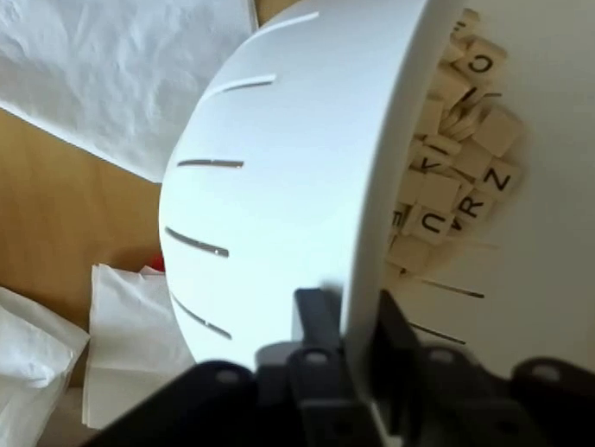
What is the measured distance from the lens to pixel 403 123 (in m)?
0.148

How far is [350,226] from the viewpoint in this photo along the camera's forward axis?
0.148 m

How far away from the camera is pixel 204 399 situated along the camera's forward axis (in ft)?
0.359

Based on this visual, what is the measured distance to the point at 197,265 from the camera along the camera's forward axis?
0.207 metres

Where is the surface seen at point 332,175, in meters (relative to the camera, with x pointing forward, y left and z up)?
(0.156, -0.008, 0.012)

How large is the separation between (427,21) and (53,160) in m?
0.288

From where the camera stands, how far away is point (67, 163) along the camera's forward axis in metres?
0.376

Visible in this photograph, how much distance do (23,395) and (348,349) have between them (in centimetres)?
35.5

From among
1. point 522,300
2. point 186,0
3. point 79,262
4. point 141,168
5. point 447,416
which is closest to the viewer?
point 447,416

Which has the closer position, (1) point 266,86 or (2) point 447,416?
(2) point 447,416

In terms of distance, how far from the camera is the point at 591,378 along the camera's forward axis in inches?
4.92

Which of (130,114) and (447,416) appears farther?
(130,114)

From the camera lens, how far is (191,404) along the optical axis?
0.353 ft

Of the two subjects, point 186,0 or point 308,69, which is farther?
point 186,0

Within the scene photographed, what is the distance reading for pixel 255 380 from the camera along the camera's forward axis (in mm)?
120

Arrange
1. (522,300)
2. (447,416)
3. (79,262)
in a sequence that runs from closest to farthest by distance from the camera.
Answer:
(447,416) → (522,300) → (79,262)

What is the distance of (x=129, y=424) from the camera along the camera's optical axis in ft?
0.334

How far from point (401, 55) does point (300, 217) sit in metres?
0.045

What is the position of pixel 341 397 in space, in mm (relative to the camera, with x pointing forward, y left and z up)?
(110, -8, -30)

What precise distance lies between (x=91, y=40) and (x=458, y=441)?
30.8 centimetres

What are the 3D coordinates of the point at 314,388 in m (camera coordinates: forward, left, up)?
(0.115, -0.003, -0.030)

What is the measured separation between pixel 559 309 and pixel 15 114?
0.980ft

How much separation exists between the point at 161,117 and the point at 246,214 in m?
0.202
